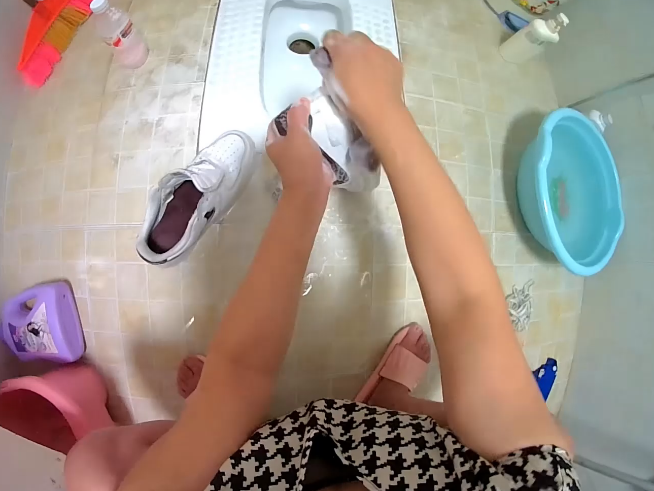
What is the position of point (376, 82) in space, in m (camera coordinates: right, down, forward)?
(0.048, -0.155, 0.265)

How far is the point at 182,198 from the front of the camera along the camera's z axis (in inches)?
19.51

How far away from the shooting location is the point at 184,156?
53.9cm

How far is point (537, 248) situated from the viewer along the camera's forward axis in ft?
2.217

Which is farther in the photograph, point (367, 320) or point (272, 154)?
point (367, 320)

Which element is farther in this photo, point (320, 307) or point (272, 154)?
point (320, 307)

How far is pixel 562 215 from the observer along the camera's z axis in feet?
1.994

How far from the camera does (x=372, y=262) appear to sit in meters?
0.615

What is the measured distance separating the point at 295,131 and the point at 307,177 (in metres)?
0.052

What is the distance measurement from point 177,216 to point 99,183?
0.712ft

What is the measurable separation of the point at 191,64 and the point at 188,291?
0.475 metres

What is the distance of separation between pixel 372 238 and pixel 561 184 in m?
0.525

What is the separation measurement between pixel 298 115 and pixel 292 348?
43.9 centimetres

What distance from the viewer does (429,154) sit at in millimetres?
274

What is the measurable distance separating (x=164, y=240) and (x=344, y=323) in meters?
0.372

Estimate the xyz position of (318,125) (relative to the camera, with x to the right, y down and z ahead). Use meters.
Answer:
(-0.008, -0.132, 0.327)

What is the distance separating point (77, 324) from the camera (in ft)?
1.573

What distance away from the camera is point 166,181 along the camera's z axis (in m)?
0.408

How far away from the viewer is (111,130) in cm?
49.6

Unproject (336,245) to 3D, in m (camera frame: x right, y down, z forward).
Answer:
(0.019, 0.001, 0.597)

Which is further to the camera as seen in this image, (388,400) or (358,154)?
(388,400)
